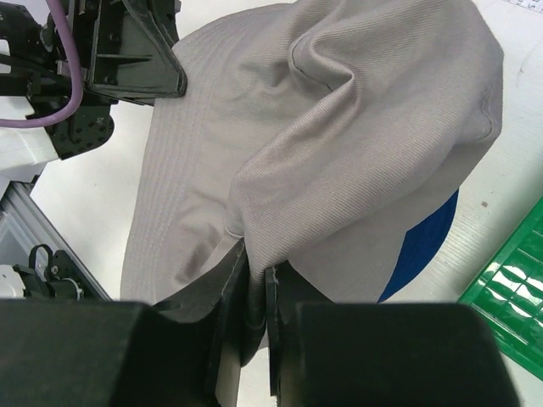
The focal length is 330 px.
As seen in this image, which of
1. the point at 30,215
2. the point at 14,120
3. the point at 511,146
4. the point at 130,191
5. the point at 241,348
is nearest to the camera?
the point at 241,348

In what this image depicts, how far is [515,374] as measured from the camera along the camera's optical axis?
0.102 feet

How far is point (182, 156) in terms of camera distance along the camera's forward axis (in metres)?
0.216

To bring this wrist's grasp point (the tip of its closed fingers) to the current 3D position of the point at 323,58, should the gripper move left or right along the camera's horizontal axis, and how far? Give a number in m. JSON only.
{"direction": "right", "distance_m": 0.031}

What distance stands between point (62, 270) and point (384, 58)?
2.305 ft

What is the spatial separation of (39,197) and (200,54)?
69.0 centimetres

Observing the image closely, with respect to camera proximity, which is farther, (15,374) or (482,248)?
(482,248)

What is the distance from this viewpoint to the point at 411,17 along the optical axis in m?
0.143

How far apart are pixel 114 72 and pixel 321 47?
0.524 ft

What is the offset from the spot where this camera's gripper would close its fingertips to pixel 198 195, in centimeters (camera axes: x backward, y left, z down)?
(-5.7, 3.9, -2.5)

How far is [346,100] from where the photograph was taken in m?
0.149

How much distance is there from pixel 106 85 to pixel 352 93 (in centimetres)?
17.7

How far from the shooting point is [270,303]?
0.293 ft

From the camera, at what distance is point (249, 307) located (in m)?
0.112

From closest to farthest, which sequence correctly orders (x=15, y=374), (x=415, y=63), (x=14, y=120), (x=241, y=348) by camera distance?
(x=15, y=374) < (x=241, y=348) < (x=415, y=63) < (x=14, y=120)

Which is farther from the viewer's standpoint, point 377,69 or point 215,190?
point 215,190

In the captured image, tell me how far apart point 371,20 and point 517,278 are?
1.171 ft

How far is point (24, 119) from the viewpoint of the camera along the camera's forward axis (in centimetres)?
29.7

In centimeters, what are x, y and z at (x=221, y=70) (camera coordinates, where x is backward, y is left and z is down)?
(-19.7, 3.0, -8.2)

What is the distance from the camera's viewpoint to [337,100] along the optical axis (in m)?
0.148

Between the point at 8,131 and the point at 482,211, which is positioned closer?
the point at 8,131

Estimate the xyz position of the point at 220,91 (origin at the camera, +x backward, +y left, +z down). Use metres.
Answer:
(-0.198, 0.031, -0.070)

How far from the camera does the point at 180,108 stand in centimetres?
21.6

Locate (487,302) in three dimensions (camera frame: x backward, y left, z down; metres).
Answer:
(-0.376, -0.247, 0.107)

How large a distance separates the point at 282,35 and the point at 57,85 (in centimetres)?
23.5

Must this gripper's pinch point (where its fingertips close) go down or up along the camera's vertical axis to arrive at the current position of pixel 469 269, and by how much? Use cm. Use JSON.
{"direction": "down", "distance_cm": 5.5}

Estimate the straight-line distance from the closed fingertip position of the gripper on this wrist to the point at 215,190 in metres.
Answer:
0.065
